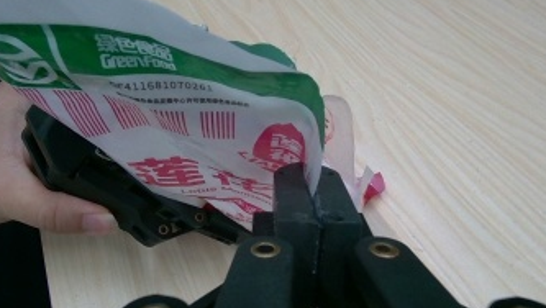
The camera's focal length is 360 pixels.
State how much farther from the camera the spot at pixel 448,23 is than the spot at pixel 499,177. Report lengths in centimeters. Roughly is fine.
Depth difference is 11 cm.
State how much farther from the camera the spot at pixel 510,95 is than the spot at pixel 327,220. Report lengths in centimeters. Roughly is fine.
Depth difference is 22 cm.
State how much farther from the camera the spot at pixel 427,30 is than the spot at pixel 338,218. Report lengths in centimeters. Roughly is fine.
Depth difference is 28 cm.
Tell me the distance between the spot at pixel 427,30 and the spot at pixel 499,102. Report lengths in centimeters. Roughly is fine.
approx 11 cm
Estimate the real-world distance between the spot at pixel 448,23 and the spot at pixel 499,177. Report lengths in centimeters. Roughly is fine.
Close to 18 cm.
